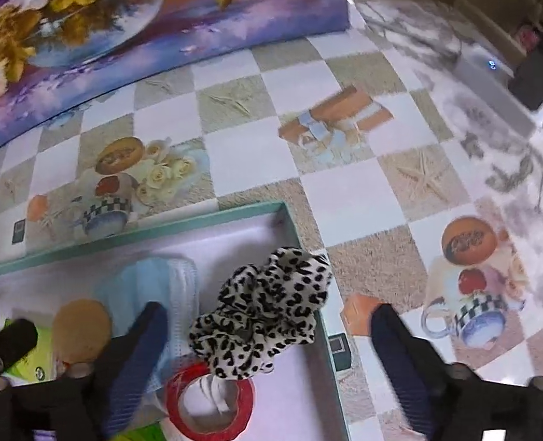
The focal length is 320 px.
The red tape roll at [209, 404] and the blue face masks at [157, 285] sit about 3.4 inches from each other.
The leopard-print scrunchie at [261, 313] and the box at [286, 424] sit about 3.1 inches from each other.
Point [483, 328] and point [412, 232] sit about 3.7 inches from each other.
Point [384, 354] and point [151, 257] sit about 7.2 inches from each other.
